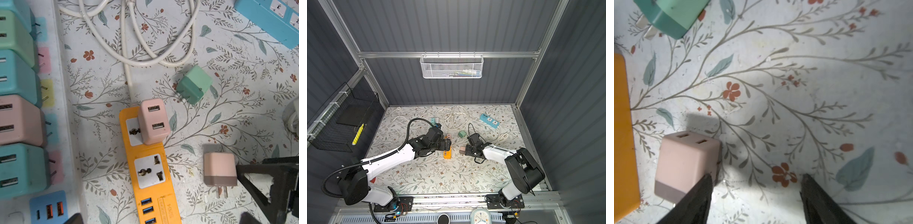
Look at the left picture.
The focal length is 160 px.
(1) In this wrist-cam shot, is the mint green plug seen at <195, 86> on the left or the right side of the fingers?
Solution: right
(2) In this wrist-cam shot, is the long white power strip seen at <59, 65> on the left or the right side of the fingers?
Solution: left
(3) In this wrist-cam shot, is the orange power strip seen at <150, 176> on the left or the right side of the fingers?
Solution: left
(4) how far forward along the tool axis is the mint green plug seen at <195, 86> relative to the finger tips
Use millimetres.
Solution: 183 mm
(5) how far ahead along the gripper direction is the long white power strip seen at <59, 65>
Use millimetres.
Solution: 152 mm
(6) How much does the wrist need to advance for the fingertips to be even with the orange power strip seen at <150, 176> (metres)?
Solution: 0.088 m
